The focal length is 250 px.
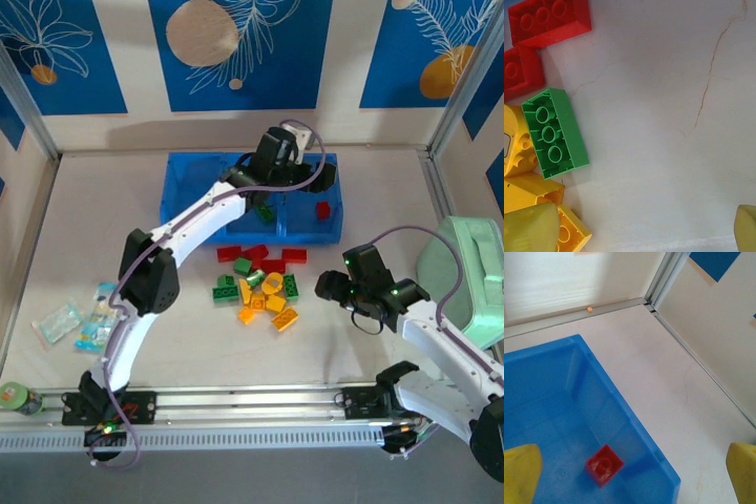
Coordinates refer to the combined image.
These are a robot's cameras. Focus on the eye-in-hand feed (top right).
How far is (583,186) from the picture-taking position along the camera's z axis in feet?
0.678

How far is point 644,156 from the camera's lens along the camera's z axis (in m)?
0.183

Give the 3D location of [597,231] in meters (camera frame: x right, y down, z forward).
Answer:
(-0.026, 0.085, 0.202)

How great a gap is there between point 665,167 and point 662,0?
4.64 inches

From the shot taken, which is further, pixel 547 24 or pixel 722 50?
pixel 547 24

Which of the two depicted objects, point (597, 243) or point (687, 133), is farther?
point (597, 243)

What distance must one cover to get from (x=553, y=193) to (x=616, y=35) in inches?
5.31

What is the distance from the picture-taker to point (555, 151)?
0.195 meters

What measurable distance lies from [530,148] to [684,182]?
126mm

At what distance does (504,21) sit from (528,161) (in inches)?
5.28

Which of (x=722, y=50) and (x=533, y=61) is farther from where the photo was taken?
(x=533, y=61)

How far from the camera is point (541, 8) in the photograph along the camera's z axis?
0.192m

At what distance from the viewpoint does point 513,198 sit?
19.5 cm

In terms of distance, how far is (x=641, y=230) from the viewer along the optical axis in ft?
0.610

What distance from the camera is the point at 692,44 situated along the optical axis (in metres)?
0.166

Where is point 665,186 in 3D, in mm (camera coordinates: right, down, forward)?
(25, 43, 177)

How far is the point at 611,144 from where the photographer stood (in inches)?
7.64
